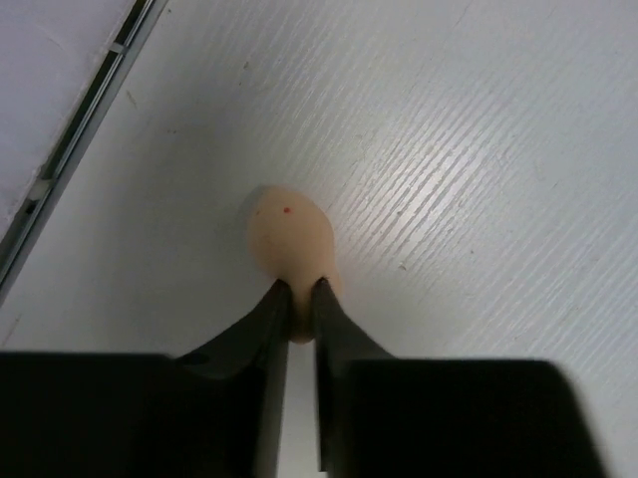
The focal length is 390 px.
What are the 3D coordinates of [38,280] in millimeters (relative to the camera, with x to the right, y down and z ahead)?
(-119, 15, 164)

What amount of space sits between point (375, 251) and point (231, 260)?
0.197 ft

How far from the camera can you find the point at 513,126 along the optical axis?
0.504 ft

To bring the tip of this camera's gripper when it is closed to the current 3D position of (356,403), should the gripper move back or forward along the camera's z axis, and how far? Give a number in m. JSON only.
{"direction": "back", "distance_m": 0.116}

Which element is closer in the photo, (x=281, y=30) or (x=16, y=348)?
(x=281, y=30)

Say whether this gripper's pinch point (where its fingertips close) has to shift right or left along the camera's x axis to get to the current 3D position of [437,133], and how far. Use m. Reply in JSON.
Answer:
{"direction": "right", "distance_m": 0.053}

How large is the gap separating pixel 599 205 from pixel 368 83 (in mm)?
109

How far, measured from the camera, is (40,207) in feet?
0.515

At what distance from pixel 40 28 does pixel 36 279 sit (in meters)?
0.098

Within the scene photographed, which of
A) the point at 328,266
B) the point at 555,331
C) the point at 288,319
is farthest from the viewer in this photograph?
the point at 555,331

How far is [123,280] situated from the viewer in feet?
0.540

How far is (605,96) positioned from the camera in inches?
5.97

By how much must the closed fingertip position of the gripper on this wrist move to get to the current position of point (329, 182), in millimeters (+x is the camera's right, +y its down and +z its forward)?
(10, -42, 8)

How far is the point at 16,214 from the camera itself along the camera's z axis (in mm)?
155

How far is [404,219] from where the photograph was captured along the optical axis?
0.528ft

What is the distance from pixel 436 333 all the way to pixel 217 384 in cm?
14.5

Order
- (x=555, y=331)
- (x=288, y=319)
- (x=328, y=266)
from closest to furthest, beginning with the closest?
(x=288, y=319), (x=328, y=266), (x=555, y=331)

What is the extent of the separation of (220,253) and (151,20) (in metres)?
0.091

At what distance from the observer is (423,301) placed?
169mm

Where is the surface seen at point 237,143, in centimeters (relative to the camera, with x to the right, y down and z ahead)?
(-3.2, -4.0, 15.3)

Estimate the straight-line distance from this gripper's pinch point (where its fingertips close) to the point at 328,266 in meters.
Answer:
0.013

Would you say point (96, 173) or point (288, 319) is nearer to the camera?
point (288, 319)

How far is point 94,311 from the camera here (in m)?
0.167

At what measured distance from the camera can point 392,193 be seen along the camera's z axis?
158mm

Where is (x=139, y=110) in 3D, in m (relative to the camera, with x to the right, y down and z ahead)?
(-0.070, -0.052, 0.150)

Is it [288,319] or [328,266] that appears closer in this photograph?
[288,319]

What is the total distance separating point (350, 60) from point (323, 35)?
0.013 m
